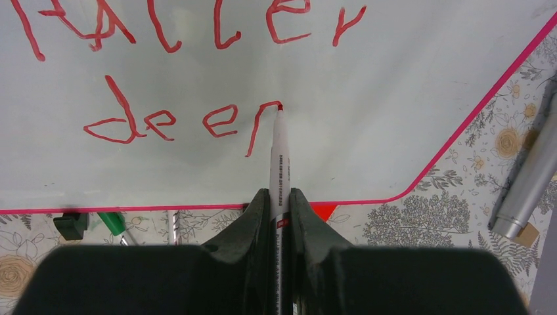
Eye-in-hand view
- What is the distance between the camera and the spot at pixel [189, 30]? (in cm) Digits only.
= 13.7
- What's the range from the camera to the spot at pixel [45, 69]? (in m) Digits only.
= 0.141
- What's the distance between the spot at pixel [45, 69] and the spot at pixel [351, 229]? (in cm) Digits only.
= 30.3
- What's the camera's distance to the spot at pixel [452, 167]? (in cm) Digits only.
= 35.8
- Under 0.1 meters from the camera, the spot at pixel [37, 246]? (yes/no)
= no
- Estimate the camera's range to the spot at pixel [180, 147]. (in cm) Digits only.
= 19.9
